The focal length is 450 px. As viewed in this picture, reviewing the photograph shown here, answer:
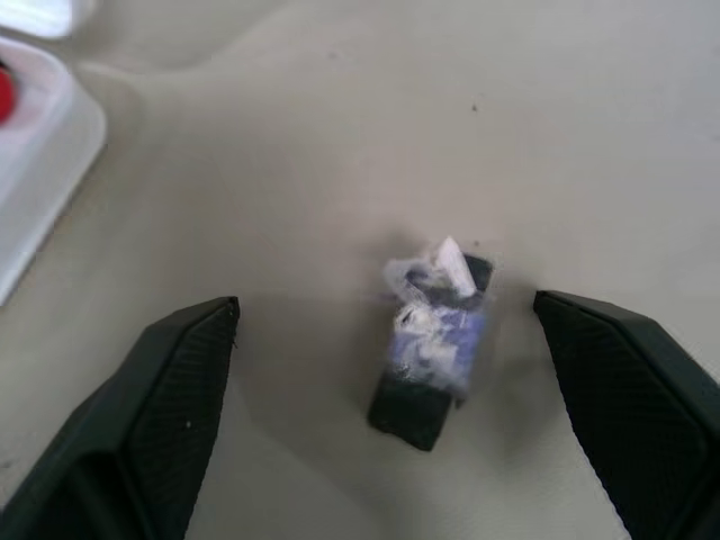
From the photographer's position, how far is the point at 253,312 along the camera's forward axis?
0.102m

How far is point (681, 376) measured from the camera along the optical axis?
0.205 ft

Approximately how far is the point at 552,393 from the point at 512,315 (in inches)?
0.73

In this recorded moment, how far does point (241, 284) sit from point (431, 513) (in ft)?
0.210

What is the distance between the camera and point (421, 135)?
0.115 metres

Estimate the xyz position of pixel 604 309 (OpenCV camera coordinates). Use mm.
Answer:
(46, 8, 81)

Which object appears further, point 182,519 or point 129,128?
point 129,128

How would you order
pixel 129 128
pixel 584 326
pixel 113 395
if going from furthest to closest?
1. pixel 129 128
2. pixel 584 326
3. pixel 113 395

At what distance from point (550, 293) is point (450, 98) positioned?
0.061 metres

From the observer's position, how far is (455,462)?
0.090m

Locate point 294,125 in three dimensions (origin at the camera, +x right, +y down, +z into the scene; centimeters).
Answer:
(-1.6, -3.8, 11.5)

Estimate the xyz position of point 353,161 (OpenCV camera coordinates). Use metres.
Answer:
(0.000, -0.028, 0.112)

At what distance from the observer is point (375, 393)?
0.095 m

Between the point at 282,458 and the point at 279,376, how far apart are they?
0.017m

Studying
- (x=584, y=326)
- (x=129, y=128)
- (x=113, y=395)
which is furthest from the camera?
(x=129, y=128)

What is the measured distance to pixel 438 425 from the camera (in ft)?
0.280

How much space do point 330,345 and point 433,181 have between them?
0.049 m

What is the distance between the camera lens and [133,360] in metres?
0.065

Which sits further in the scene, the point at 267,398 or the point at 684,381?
the point at 267,398

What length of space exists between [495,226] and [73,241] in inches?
3.99

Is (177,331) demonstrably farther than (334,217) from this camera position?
No

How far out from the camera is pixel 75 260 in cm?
10.2

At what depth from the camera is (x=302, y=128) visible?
0.377ft
